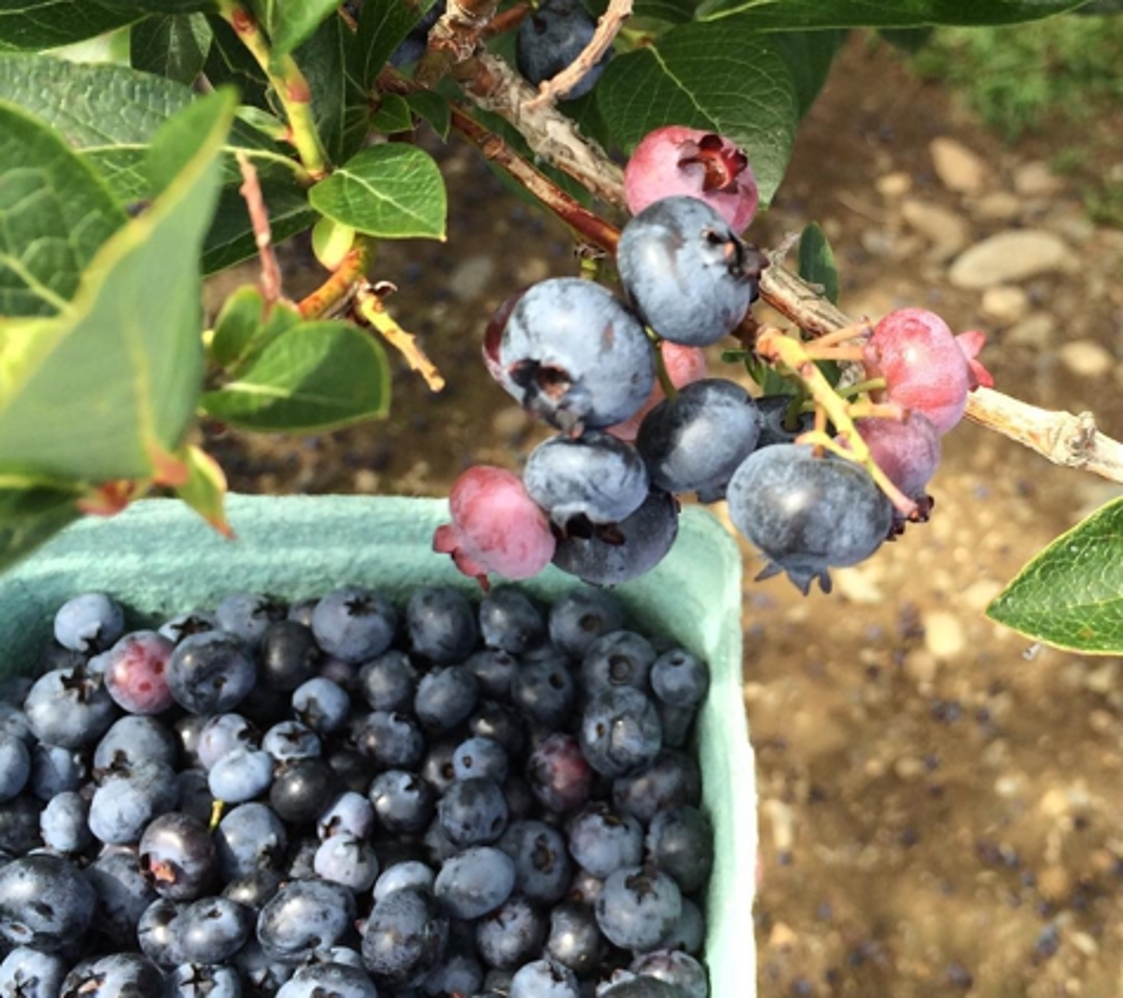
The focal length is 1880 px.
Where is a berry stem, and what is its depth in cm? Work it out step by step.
Location: (828, 412)
Edges: (764, 329), (909, 516)
Size in the image = √((909 - 764)² + (516 - 329)²) = 237 px
Physical size ≈ 2.3 cm
Distance = focal length × physical size / size in the image = 1880 × 2.3 / 237 = 18.2 cm
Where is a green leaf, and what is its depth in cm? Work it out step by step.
Location: (708, 93)
Edges: (606, 69), (797, 112)
Size in the image = √((797 - 606)² + (112 - 69)²) = 196 px
Physical size ≈ 2.5 cm
Distance = focal length × physical size / size in the image = 1880 × 2.5 / 196 = 24.0 cm
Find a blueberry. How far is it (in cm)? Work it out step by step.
Location: (578, 355)
Edges: (521, 299), (634, 412)
Size in the image = √((634 - 521)² + (412 - 299)²) = 160 px
Physical size ≈ 1.6 cm
Distance = focal length × physical size / size in the image = 1880 × 1.6 / 160 = 18.8 cm
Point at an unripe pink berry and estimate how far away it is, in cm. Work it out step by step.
Location: (693, 173)
Edges: (630, 159), (757, 192)
Size in the image = √((757 - 630)² + (192 - 159)²) = 131 px
Physical size ≈ 1.4 cm
Distance = focal length × physical size / size in the image = 1880 × 1.4 / 131 = 20.1 cm
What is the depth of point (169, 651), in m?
0.313
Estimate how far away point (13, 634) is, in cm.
32.2
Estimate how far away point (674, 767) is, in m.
0.310
